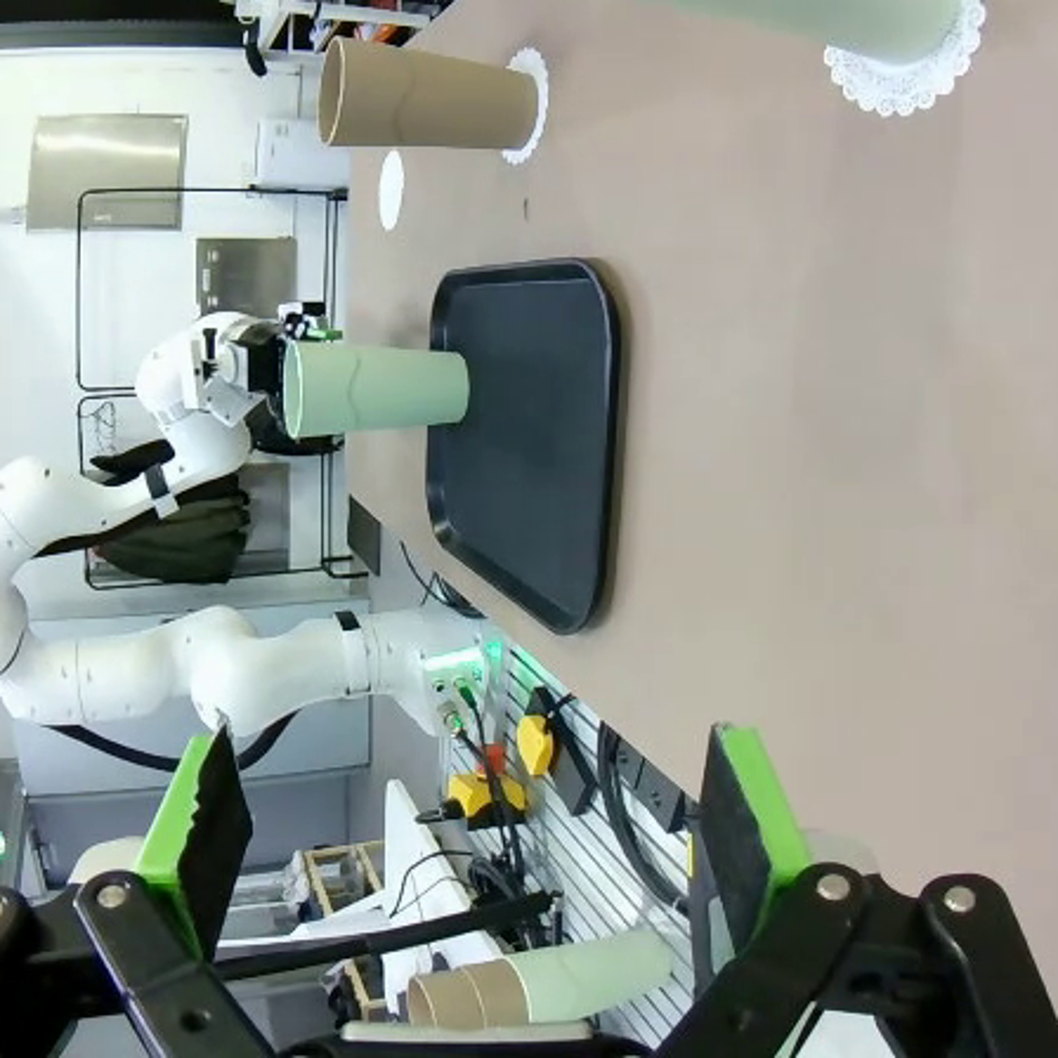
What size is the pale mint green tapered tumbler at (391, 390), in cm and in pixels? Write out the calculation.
True span ≈ 16.5 cm
Edge pixels: (284, 390), (468, 390)
Span in the image = 468 − 284 = 184 px
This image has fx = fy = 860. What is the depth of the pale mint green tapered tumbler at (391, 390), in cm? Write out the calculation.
Distance from the camera = focal length × true span / span in the image = 860 × 16.5 / 184 = 77.1 cm
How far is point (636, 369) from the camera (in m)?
0.52
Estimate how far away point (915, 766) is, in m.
0.32
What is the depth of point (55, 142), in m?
3.75
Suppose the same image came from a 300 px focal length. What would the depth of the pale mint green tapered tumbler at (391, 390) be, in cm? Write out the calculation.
Distance from the camera = focal length × true span / span in the image = 300 × 16.5 / 184 = 26.9 cm
